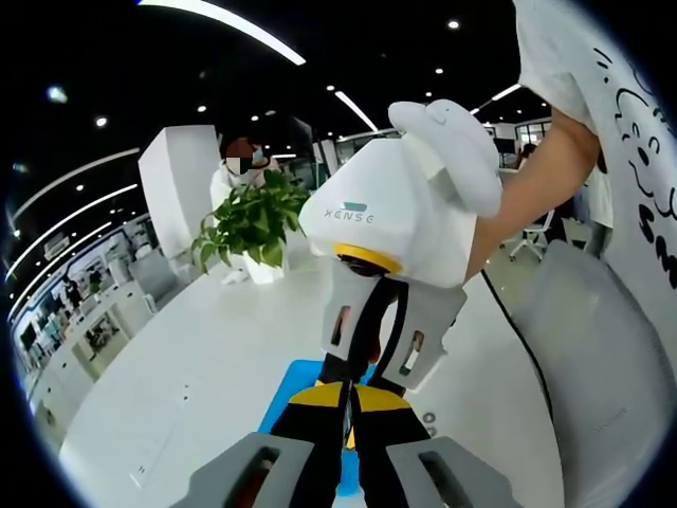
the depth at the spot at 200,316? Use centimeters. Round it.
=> 58
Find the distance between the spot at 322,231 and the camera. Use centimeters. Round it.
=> 8
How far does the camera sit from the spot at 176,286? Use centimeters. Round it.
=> 187
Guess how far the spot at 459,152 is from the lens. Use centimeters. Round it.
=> 7
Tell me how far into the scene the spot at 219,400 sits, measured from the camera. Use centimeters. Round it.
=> 29
